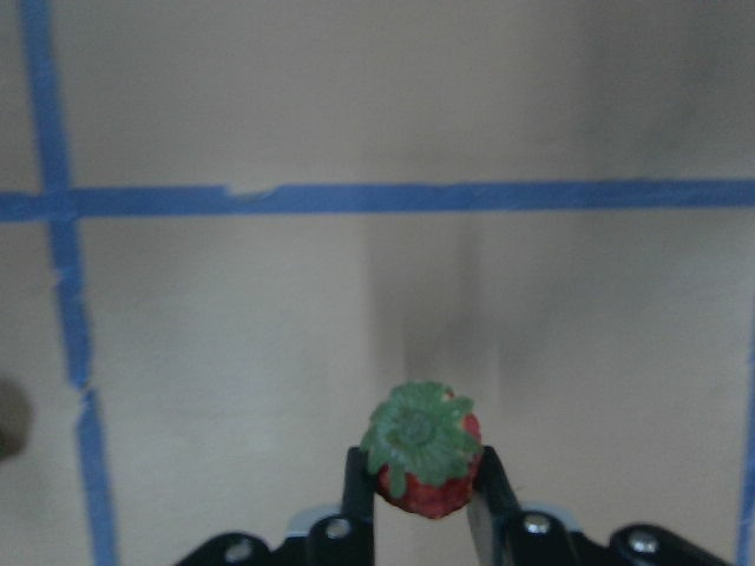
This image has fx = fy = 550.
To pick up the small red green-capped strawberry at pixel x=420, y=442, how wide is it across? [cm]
3 cm.
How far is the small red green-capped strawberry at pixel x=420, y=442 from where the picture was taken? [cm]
14 cm.
